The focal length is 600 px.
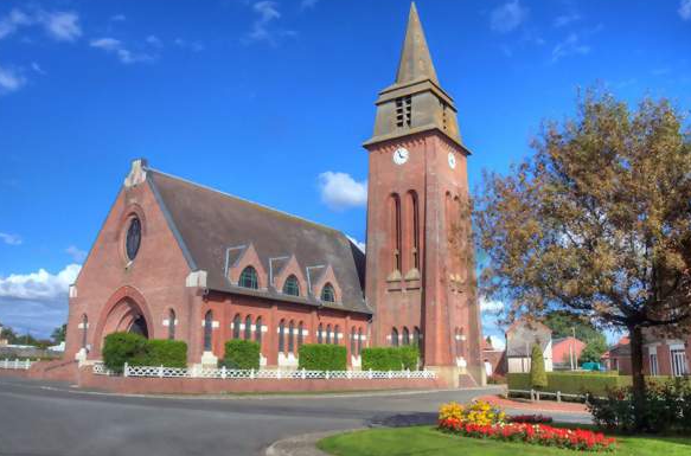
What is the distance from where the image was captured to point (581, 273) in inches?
619

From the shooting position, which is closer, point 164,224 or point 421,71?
point 164,224

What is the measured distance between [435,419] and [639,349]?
23.2ft

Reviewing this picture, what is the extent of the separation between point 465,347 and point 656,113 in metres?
36.4

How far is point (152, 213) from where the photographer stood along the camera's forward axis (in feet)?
133

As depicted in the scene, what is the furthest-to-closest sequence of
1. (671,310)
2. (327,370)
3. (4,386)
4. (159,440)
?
(327,370), (4,386), (671,310), (159,440)

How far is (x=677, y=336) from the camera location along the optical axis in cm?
1788

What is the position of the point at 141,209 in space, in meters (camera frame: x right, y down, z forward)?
(-14.21, -1.32, 41.36)

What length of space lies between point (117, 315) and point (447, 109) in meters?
33.2

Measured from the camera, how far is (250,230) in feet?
152

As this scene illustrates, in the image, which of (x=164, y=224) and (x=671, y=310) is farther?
(x=164, y=224)

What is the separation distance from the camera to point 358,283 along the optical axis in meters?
54.1

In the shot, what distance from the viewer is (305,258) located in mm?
49144

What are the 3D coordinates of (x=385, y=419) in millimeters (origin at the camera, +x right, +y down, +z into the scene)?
(1397, 6669, 20810)

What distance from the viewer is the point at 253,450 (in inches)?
530

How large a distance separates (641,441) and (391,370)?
2964cm

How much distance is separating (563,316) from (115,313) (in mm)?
33530

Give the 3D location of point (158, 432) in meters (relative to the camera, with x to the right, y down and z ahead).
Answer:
(-4.64, 5.08, 14.78)

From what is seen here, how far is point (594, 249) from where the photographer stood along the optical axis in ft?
52.4

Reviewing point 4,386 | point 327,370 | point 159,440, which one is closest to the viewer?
point 159,440

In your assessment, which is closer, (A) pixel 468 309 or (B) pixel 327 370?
(B) pixel 327 370

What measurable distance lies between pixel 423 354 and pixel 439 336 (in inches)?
76.4

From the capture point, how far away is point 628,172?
617 inches
